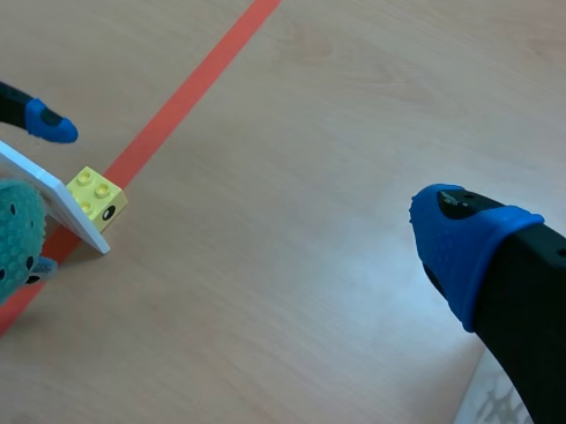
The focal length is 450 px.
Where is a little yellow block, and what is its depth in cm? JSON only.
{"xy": [99, 198], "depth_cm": 29.0}
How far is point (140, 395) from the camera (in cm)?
26.2
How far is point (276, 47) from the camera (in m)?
0.38
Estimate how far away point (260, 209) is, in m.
0.32
